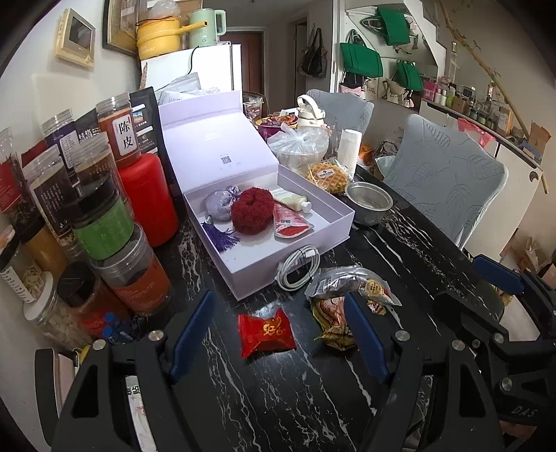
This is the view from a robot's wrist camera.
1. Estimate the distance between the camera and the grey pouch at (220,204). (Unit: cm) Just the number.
38.6
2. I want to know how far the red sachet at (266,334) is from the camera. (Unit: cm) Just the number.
21.3
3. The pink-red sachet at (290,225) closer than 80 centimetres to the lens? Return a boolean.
True
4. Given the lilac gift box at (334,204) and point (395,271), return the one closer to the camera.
point (395,271)
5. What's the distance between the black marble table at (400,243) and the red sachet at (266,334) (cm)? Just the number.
30.3
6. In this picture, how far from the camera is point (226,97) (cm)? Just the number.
46.3
